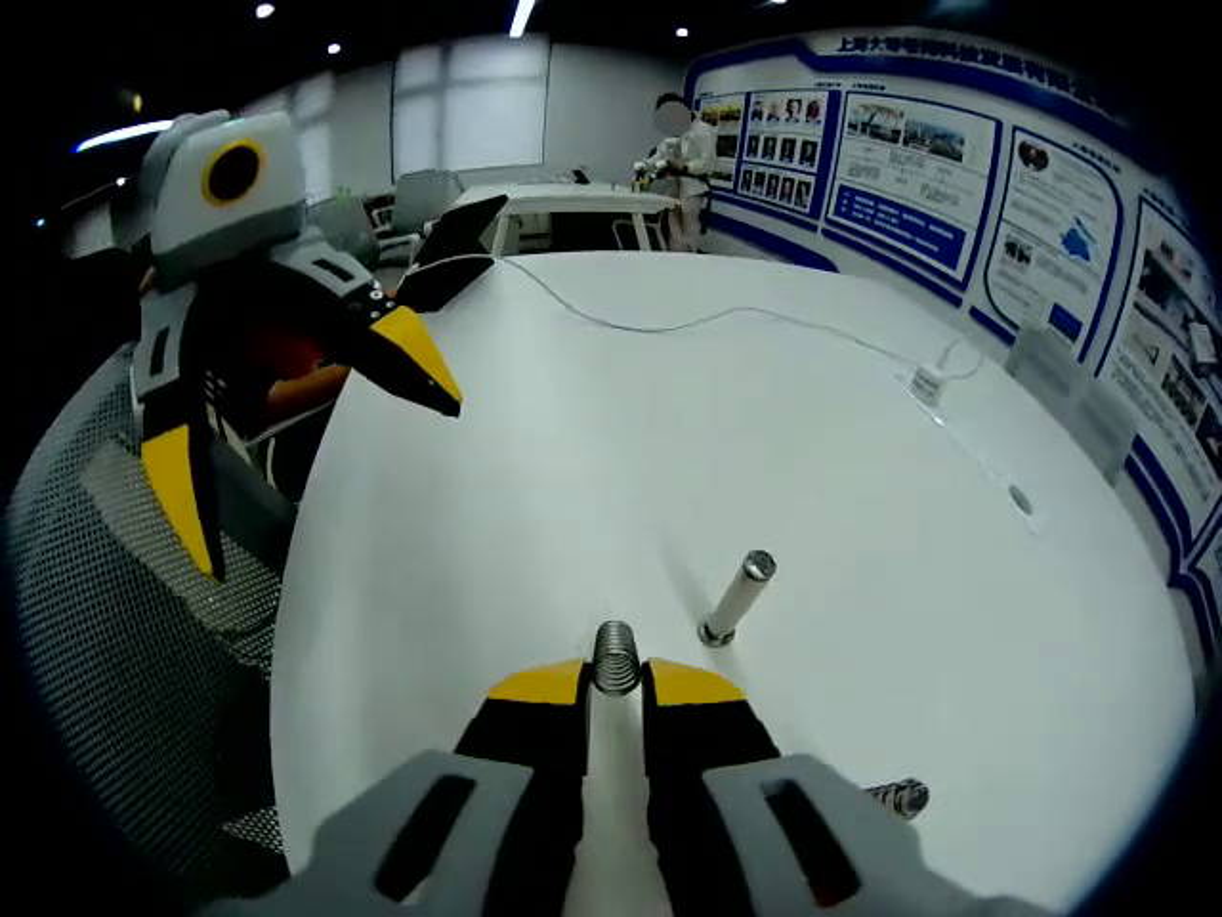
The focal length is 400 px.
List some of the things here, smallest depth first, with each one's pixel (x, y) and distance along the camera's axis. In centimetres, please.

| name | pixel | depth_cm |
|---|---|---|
| silver metal cylinder | [757, 570] | 12.5 |
| white table | [816, 545] | 20.6 |
| white power adapter | [928, 383] | 33.9 |
| gray mesh chair | [344, 220] | 146.3 |
| white table | [545, 197] | 158.7 |
| gray mesh chair | [422, 197] | 198.2 |

